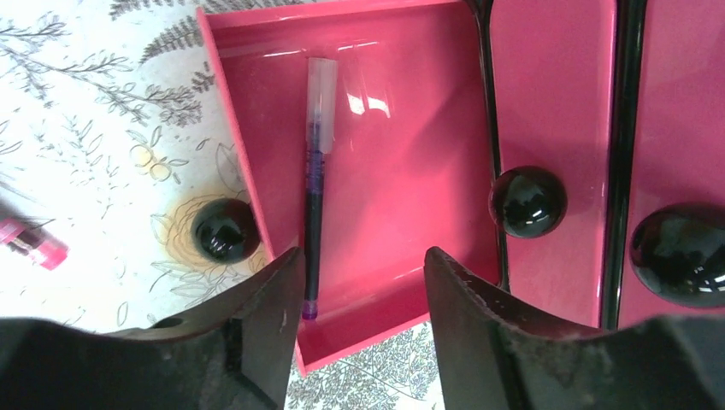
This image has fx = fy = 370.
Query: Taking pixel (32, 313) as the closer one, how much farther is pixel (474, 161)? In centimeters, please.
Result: Around 7.5 cm.
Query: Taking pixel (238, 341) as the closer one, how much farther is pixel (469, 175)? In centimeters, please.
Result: Around 16.2 cm.
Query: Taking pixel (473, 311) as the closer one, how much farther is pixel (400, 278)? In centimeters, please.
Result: Around 15.6 cm.
